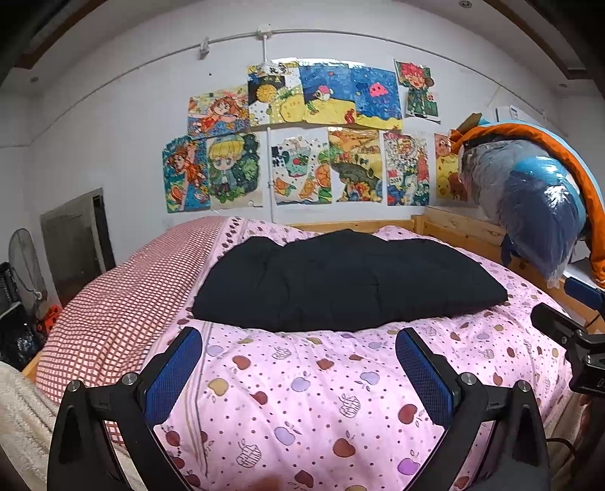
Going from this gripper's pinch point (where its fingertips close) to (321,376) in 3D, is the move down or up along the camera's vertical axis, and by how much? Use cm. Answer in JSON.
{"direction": "down", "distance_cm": 7.5}

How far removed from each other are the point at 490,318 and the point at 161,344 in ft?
1.580

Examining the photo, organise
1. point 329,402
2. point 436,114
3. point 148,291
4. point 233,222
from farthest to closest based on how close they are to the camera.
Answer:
point 436,114
point 233,222
point 148,291
point 329,402

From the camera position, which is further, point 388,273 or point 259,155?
point 259,155

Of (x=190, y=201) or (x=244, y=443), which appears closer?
(x=244, y=443)

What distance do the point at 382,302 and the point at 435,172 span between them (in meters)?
1.065

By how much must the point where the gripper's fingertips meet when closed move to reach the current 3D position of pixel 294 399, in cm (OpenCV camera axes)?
(-0.4, 8.7, 5.2)

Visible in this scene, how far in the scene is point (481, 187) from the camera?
54.3 centimetres

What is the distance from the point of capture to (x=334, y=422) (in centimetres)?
16.1

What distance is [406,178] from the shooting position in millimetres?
1017

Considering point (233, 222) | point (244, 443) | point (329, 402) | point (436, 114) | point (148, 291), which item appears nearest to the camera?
point (244, 443)

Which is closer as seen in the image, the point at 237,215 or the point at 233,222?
the point at 233,222

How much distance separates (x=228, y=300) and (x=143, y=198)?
106.4 cm

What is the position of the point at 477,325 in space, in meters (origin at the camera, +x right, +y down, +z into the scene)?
(0.267, 0.094, 0.266)

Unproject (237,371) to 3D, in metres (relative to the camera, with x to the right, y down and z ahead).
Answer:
(-0.061, 0.108, 0.210)

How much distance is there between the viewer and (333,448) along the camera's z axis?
14.4 centimetres

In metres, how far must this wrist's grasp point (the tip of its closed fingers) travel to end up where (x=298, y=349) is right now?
0.135

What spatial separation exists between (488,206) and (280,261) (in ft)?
2.198

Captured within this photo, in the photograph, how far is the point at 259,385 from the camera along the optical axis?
0.198 meters

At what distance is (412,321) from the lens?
0.305 m

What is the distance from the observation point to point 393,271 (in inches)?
12.51

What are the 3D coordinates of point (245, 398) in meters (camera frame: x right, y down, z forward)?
(-0.046, 0.117, 0.173)

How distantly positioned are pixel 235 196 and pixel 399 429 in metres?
1.047

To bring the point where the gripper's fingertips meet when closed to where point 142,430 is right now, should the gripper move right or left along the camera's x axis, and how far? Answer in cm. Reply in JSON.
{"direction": "left", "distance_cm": 4.3}

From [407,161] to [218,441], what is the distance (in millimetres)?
1225

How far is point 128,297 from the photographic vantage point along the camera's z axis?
316 millimetres

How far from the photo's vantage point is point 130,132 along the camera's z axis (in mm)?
862
